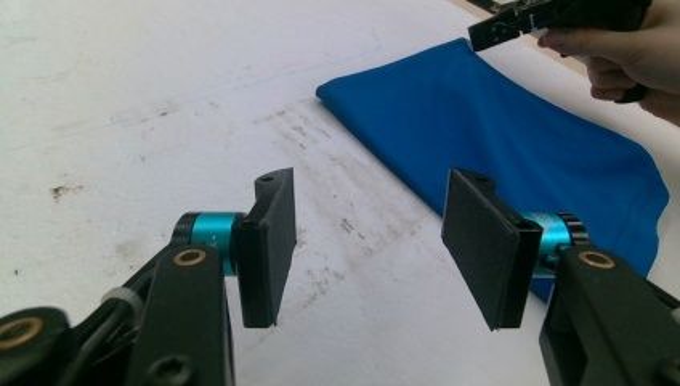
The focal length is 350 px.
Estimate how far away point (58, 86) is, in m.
0.222
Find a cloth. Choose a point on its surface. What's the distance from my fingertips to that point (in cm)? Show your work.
Where the fingertips would meet: at (371, 199), depth ≈ 11.2 cm
Cloth: at (513, 137), depth ≈ 27.6 cm
Ahead = object depth - fingertip depth = 27.6 - 11.2 = 16.4 cm
Right of the fingertips ≈ 12.8 cm
Down from the fingertips ≈ -4.6 cm
Total distance = √(ahead² + right² + down²) = √(16.4² + 12.8² + (-4.6)²) = 21.3 cm
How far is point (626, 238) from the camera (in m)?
0.229
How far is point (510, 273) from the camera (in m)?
0.077
